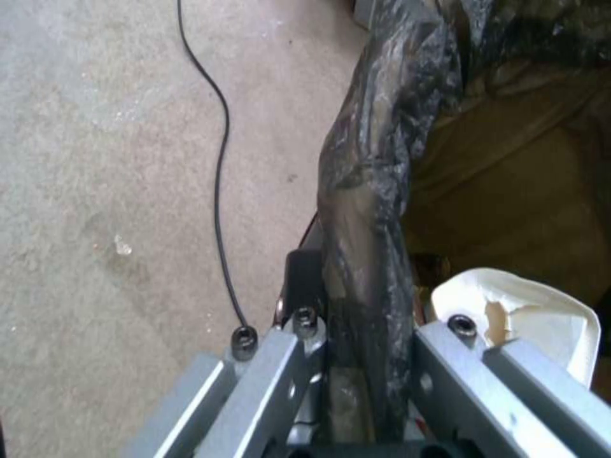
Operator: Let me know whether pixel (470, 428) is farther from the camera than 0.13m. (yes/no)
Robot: no
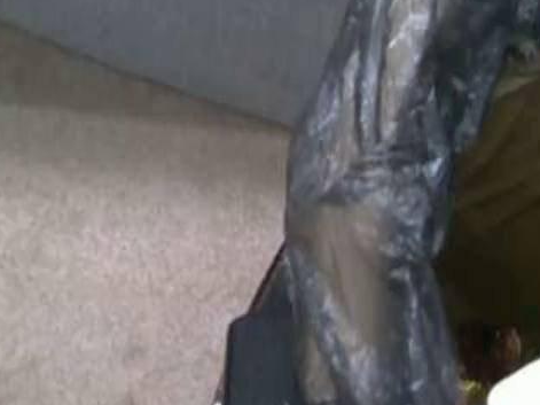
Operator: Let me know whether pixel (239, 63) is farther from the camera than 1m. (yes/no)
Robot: no
